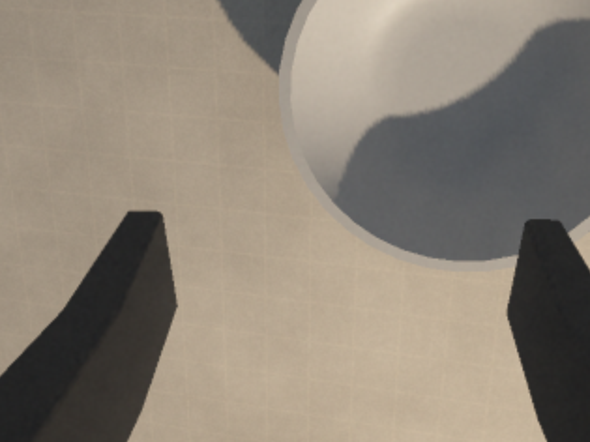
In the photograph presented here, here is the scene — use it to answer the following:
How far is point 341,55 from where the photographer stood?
0.522ft

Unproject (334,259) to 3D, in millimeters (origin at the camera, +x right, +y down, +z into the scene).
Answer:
(13, 11, 196)

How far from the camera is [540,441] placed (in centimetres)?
20.4

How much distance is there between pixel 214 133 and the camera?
189 millimetres

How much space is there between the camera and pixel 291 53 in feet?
0.479

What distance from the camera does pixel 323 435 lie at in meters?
0.225

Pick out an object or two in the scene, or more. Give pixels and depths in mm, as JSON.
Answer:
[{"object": "bowl", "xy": [471, 83], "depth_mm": 159}]

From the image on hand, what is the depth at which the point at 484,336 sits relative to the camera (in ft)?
0.635

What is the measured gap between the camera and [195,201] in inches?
7.89

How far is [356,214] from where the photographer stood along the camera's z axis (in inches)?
6.38
